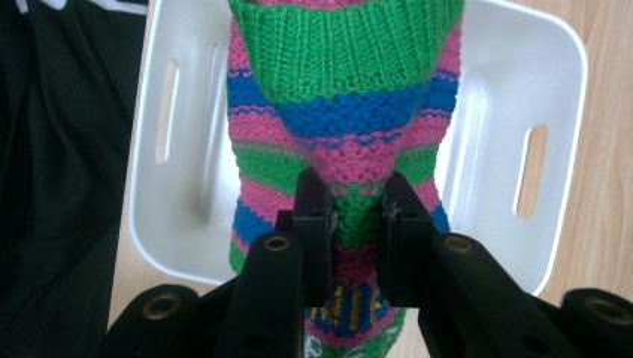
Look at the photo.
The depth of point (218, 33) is 26.6 cm.
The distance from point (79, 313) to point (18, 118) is 19.7 cm.
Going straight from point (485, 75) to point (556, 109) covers 6.9 cm.
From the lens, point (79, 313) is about 32.6 cm away.
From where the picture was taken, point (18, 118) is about 29.1 cm away.
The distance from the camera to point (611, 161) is 30.9 cm.
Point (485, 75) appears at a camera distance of 28.7 cm.
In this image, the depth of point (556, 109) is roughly 23.8 cm.
